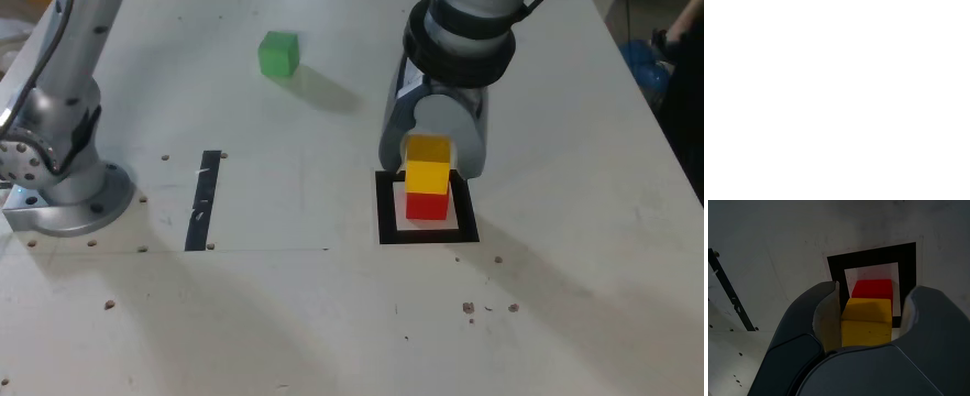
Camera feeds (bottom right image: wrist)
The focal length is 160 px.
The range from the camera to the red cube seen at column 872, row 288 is 0.17 m.
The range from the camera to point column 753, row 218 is 0.19 m.
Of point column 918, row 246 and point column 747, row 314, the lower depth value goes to point column 918, row 246.
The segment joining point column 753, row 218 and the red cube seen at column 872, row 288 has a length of 0.17 m.
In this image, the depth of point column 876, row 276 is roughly 0.19 m.
